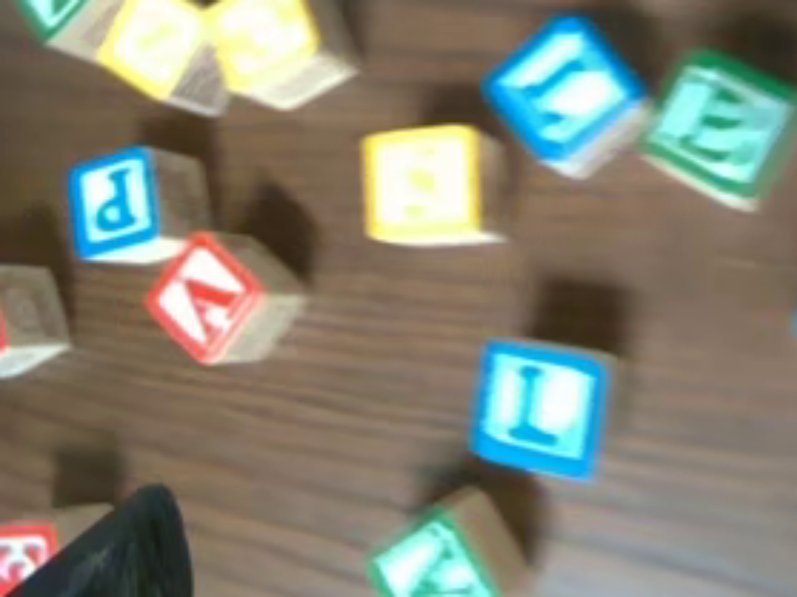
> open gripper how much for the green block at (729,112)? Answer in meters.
0.033m
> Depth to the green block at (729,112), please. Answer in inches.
9.1in
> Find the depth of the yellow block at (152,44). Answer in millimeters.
287mm
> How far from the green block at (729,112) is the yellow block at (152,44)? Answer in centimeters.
17.5cm
